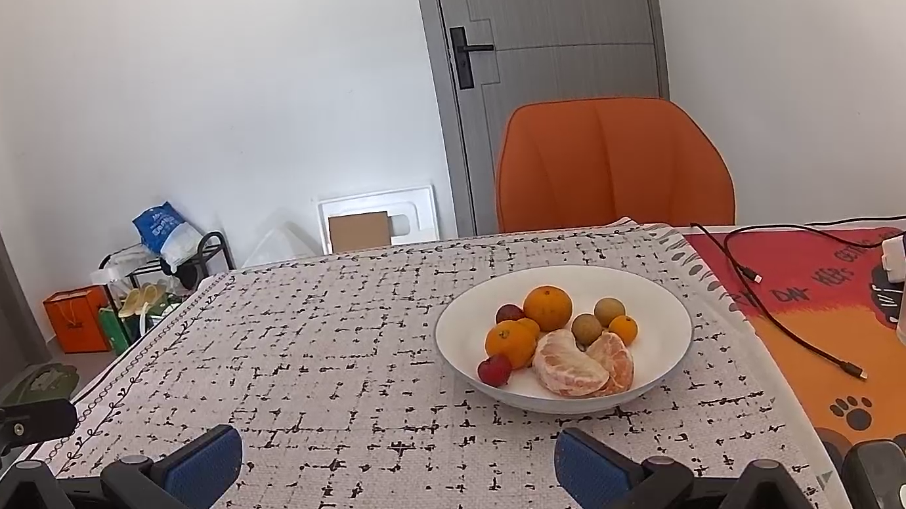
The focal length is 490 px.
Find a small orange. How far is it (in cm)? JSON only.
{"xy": [547, 304], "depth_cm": 39.9}
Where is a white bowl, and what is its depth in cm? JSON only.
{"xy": [664, 321], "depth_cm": 35.4}
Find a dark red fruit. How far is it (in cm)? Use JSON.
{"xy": [496, 369], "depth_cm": 34.7}
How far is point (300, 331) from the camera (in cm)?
50.3
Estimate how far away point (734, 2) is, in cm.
85.5
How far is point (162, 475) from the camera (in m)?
0.090
